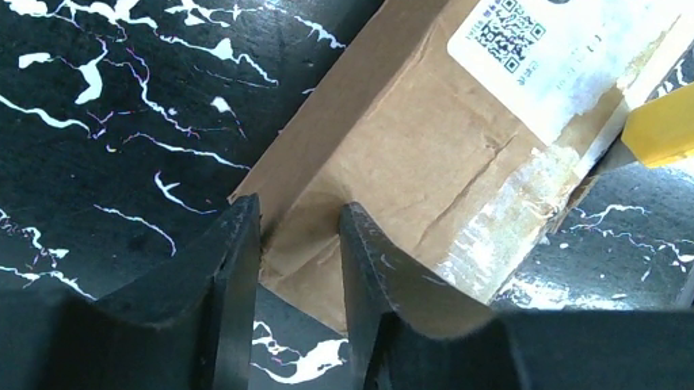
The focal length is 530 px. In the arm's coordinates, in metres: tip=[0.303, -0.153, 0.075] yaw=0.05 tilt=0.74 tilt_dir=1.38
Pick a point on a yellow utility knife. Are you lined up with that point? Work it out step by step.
Yellow utility knife: at (691, 121)
Spot straight below the gripper: (302, 215)
Offset right in the picture ≈ 0.098 m
Offset up in the picture ≈ 0.028 m
Picture right, in the arm's axes = (cos(yaw), sin(yaw)) = (cos(0.05), sin(0.05)) = (0.999, 0.050)
Picture up, in the arm's axes = (-sin(yaw), cos(yaw)) = (-0.050, 0.999)
Move = offset right · picture right + offset up · picture up = 0.098 · (0.999, 0.050) + 0.028 · (-0.050, 0.999) = (0.097, 0.033) m
Target = tip + move = (0.303, -0.153) + (0.097, 0.033) = (0.400, -0.120) m
Distance to move = √(0.097² + 0.033²) = 0.102 m
Lined up (within 0.02 m)? 0.102 ≥ 0.02, so no
